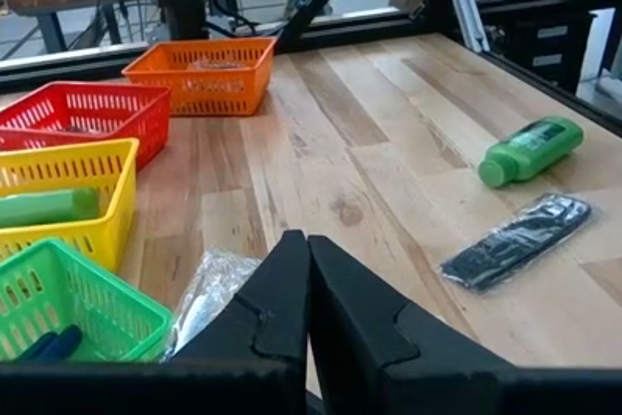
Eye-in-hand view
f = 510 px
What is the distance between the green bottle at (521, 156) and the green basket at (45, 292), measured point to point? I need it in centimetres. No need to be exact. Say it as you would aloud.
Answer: Thirty-nine centimetres
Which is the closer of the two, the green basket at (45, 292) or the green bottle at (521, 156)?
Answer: The green basket
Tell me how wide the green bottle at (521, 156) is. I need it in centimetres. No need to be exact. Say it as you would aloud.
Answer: Four centimetres
